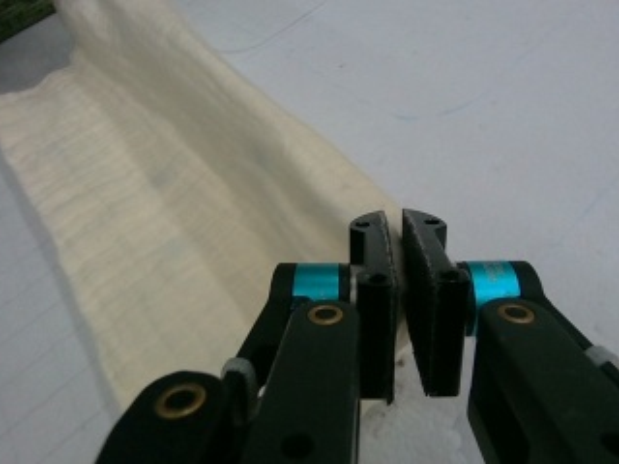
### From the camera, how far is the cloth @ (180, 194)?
In this image, the depth of the cloth @ (180, 194) is roughly 21.2 cm.

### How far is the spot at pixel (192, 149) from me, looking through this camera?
The spot at pixel (192, 149) is at a depth of 22.5 cm.

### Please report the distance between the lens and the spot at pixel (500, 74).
In camera coordinates, the spot at pixel (500, 74) has a depth of 19.7 cm.

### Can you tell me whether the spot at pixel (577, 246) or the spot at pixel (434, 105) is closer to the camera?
Of the spot at pixel (434, 105) and the spot at pixel (577, 246), the one nearer the lens is the spot at pixel (577, 246).

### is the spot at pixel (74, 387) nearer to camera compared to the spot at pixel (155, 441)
Nope.

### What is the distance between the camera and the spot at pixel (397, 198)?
In camera coordinates, the spot at pixel (397, 198) has a depth of 17.6 cm.

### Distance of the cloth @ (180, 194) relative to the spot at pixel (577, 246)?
The real-world distance between the spot at pixel (577, 246) and the cloth @ (180, 194) is approximately 17.5 cm.

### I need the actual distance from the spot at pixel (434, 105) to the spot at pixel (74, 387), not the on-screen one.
The distance separating the spot at pixel (434, 105) and the spot at pixel (74, 387) is roughly 19.5 cm.

